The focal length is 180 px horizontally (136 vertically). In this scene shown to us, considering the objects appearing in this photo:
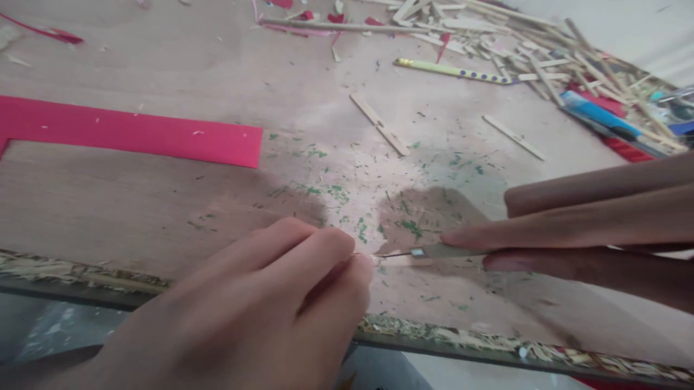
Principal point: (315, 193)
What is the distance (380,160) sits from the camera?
0.499 feet

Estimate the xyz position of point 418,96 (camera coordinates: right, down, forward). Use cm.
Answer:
(10.6, -13.3, 18.1)

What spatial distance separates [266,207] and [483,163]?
8.40 inches

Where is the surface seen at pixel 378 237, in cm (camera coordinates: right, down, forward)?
(4.8, 4.4, 13.3)

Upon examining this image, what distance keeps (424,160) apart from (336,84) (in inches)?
4.94

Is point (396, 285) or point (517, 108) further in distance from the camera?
point (517, 108)

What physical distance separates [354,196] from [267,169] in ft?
0.234

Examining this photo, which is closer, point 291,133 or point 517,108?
point 291,133

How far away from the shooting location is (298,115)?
0.148 m

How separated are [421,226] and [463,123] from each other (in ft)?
0.506

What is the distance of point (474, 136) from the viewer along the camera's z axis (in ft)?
0.593

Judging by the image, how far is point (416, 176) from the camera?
0.507 feet

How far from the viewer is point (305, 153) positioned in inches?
5.51

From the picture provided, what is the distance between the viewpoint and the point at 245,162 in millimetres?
128

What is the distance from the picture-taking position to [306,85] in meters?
0.158

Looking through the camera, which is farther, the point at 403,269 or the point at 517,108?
the point at 517,108

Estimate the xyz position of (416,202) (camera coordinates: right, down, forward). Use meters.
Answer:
(0.084, 0.010, 0.147)

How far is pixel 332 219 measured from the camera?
130mm

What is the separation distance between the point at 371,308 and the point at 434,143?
18.9 centimetres

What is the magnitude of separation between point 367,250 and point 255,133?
0.144 meters

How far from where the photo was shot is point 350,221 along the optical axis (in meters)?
0.132
